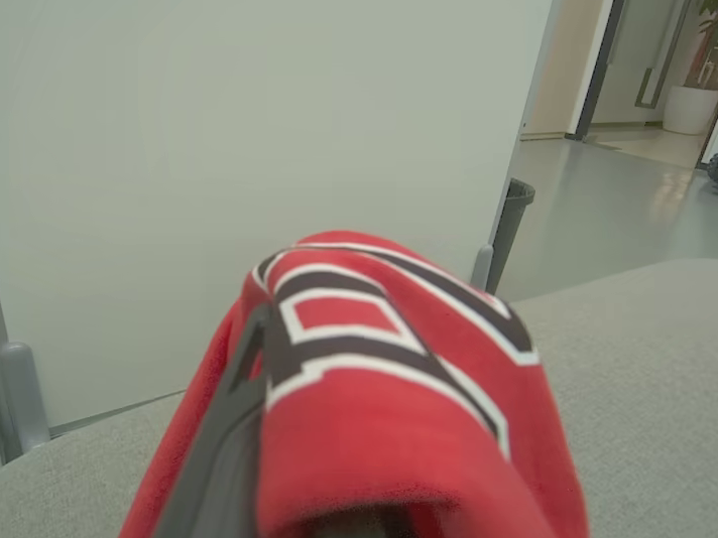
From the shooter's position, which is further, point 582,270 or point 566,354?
point 582,270

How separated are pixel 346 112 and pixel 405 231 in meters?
0.286

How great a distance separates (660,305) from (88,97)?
0.748 m

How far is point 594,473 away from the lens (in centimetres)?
39.7

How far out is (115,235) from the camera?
0.622 metres

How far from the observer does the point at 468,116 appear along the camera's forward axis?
0.967m

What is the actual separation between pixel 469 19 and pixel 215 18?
0.461m

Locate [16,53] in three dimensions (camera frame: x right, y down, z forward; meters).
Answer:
(-0.366, -0.235, 0.474)

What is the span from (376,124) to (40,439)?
0.713m

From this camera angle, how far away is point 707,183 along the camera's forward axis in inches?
127.77

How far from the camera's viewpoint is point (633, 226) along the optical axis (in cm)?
238.2

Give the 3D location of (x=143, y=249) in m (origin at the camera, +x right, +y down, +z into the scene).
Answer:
(-0.302, -0.028, 0.657)

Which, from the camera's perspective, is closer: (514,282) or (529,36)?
(529,36)

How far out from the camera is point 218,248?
0.737 metres

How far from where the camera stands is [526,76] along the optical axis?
1.024 metres

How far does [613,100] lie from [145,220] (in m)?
4.552

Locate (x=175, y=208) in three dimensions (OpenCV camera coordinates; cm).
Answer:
(-25.6, -8.6, 66.3)

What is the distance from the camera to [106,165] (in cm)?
58.1

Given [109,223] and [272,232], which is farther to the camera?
[272,232]

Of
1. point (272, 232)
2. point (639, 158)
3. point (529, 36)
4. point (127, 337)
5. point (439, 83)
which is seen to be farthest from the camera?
point (639, 158)

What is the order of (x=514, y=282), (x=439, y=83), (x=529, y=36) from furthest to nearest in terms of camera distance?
(x=514, y=282)
(x=529, y=36)
(x=439, y=83)

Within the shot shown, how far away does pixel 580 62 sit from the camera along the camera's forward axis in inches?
154.94

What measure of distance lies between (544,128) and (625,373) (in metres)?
3.815
